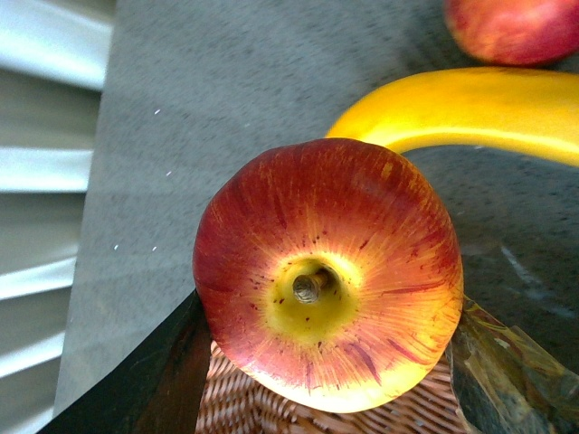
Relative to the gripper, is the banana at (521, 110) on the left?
no

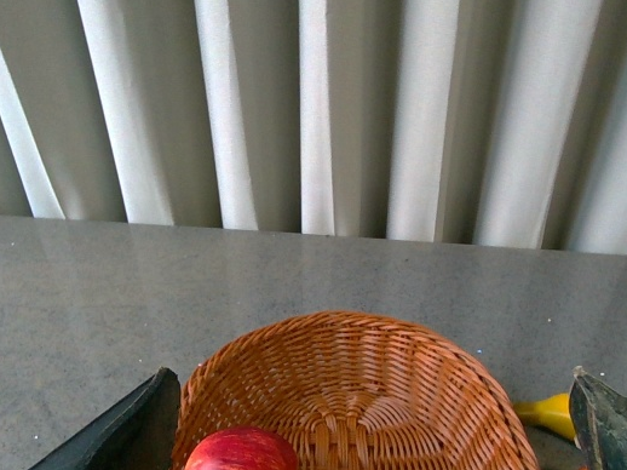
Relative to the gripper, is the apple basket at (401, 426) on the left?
no

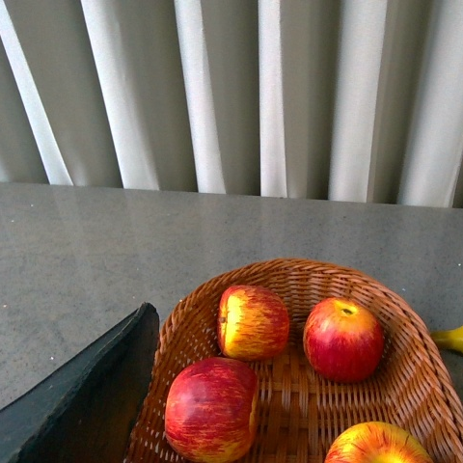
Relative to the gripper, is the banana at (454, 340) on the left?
no

